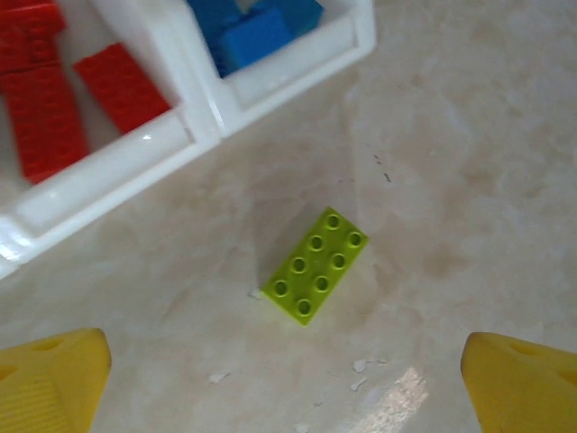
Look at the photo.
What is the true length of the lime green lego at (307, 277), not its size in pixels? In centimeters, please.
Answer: It comes to about 6.2 cm.
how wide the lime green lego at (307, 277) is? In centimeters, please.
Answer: Something like 3.1 cm.
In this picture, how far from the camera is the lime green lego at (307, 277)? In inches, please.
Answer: The camera is 7.7 in from the lime green lego at (307, 277).
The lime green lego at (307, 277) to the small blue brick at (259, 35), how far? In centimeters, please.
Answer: I get 13.1 cm.
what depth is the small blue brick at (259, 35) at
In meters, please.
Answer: I'd say 0.185 m.
